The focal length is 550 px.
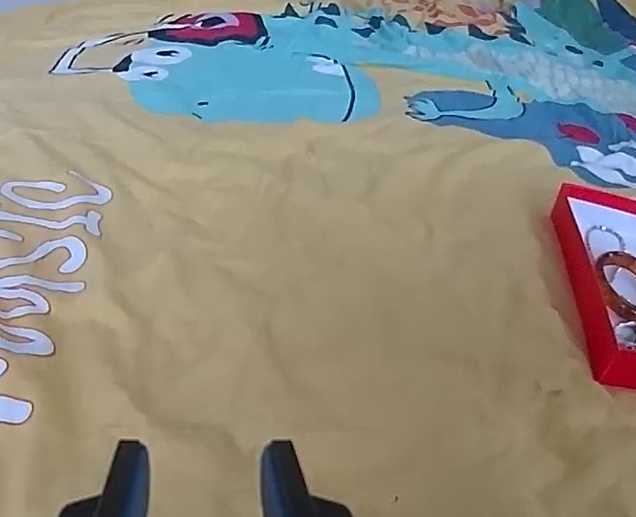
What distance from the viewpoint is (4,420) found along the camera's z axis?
0.27m

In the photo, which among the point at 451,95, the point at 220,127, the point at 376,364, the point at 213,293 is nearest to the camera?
the point at 376,364

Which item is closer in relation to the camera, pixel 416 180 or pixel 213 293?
pixel 213 293

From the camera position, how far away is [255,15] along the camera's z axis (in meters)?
0.91

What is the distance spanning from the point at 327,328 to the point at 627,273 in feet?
0.97

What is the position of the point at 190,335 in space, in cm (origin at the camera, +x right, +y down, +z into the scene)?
(-8.2, 5.0, 34.8)

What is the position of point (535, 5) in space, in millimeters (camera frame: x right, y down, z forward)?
(544, -602, 1153)

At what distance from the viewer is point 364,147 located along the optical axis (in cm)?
56.2

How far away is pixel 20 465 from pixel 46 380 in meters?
0.06

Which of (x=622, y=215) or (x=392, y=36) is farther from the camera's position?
(x=392, y=36)

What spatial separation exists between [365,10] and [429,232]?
710mm

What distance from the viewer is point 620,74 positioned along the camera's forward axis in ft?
2.94

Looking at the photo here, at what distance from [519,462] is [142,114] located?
0.52 metres

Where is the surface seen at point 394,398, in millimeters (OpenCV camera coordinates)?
(49, 84, 328)

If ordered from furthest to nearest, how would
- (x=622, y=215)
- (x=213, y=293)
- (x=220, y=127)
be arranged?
(x=220, y=127) → (x=622, y=215) → (x=213, y=293)

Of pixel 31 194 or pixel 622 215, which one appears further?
pixel 622 215

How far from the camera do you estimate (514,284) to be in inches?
16.76

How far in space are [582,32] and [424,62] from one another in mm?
551

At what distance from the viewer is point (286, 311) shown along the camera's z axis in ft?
1.24

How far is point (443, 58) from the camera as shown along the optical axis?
0.82m

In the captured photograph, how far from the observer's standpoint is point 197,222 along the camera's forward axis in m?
0.45

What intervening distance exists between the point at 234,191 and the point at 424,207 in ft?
0.56

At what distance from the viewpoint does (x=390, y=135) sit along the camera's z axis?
0.59 metres
